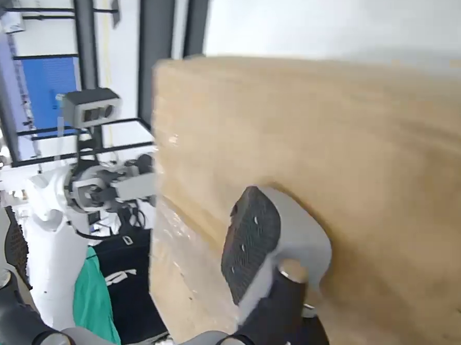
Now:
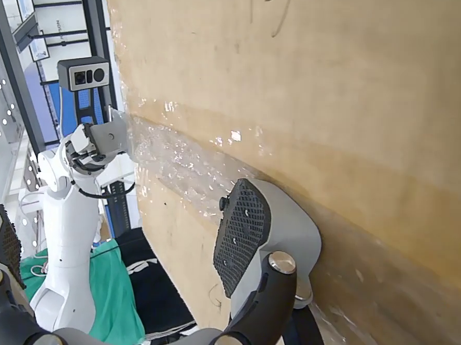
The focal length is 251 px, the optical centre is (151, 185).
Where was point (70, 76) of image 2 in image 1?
[77, 112]
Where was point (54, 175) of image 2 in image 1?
[45, 204]
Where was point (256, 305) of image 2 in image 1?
on the gripper
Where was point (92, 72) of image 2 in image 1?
[101, 109]
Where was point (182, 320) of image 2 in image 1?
[156, 331]
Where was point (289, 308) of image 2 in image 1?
on the gripper
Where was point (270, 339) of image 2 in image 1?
on the gripper
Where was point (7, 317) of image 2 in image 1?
on the gripper
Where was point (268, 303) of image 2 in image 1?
on the gripper
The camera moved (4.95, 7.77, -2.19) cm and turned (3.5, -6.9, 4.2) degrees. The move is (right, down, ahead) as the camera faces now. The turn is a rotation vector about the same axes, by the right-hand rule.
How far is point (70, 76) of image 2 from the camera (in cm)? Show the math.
Match in image 1: (77, 112)
Lens distortion: small
Without the rotation = (77, 112) rotated by (-3.5, 6.9, -4.2) degrees = (105, 134)
Parallax in y = 134 − 76 = 58 px
Pixels from centre = 134 − 185 = -51 px
Depth = (focal length × move down − pixels from centre × move ahead) / parallax = (251 × 7.77 − (-51) × (-2.19)) / 58 = (1950.27 − 111.69) / 58 = 1838.58 / 58 = 31.7 cm
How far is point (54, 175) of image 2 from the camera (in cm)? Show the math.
Match in image 1: (45, 204)
Lens distortion: small
Without the rotation = (45, 204) rotated by (-3.5, 6.9, -4.2) degrees = (81, 225)
Parallax in y = 225 − 175 = 50 px
Pixels from centre = 225 − 185 = 40 px
Depth = (focal length × move down − pixels from centre × move ahead) / parallax = (251 × 7.77 − 40 × (-2.19)) / 50 = (1950.27 − (-87.6)) / 50 = 2037.87 / 50 = 40.8 cm
